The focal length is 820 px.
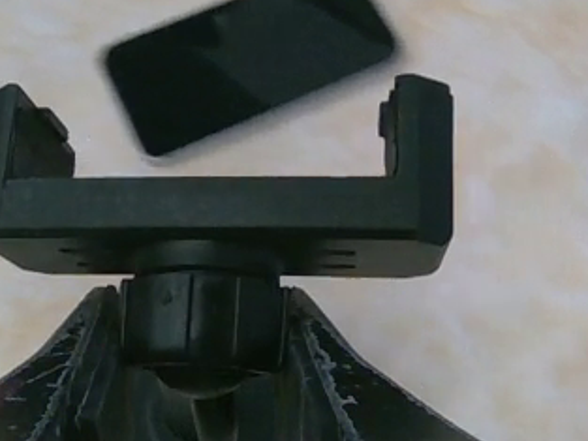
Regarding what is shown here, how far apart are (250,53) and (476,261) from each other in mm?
153

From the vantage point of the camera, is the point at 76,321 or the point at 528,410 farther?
the point at 528,410

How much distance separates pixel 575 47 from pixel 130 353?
39.1 centimetres

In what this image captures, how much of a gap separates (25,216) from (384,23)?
13.44 inches

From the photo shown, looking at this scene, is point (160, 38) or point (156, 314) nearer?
point (156, 314)

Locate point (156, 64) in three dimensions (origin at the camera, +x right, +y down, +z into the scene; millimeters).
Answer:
(-70, -79, 407)

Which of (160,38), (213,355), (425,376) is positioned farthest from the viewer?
(160,38)

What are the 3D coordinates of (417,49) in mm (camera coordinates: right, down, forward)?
(65, -91, 435)

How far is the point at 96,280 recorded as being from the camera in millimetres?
372

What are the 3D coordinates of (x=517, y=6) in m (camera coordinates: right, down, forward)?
(0.121, -0.117, 0.452)

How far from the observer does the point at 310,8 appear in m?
0.43

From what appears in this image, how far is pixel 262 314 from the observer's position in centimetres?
11.8

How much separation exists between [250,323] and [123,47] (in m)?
0.32

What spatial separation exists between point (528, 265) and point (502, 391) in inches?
2.48

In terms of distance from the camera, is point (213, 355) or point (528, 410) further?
point (528, 410)

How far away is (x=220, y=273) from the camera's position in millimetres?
117

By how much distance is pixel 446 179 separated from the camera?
0.12 meters

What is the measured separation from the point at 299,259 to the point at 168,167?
280 mm

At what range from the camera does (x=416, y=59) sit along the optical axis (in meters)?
0.43

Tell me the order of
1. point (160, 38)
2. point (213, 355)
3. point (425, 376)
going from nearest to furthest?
point (213, 355) < point (425, 376) < point (160, 38)

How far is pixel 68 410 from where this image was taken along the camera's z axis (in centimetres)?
9.0

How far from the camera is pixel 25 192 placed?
11.5 cm

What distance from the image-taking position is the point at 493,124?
1.399 ft
